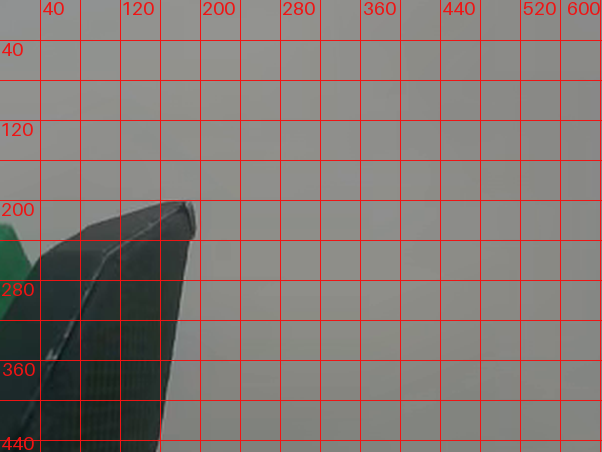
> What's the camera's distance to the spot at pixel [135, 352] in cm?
Its depth is about 8.0 cm.
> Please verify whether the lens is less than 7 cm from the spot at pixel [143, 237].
no
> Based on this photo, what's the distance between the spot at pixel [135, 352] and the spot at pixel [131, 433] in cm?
approx 0.8 cm
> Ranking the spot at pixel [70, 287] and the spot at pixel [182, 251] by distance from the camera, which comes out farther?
The spot at pixel [182, 251] is farther.
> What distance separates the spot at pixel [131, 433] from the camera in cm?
The camera is 7.8 cm from the spot at pixel [131, 433].
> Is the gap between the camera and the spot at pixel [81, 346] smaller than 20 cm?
yes
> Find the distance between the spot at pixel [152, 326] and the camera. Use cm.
The spot at pixel [152, 326] sits about 8.6 cm away.
